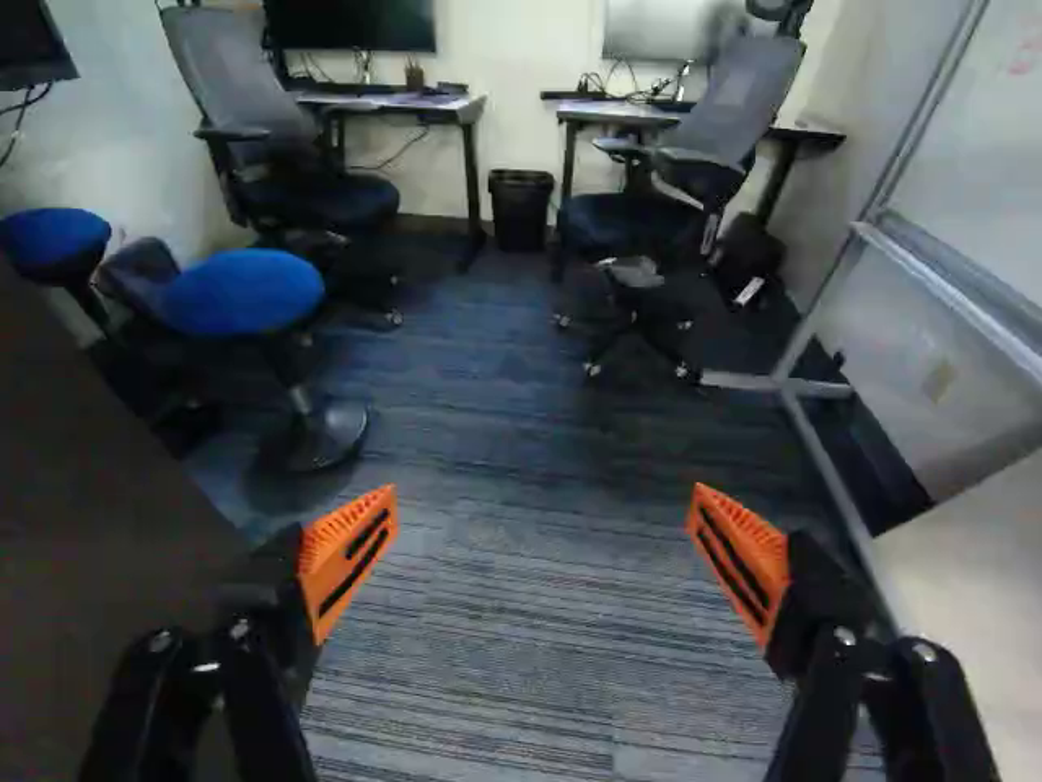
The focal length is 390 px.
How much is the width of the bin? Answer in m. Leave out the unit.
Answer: 0.31
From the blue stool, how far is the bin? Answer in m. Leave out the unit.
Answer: 1.77
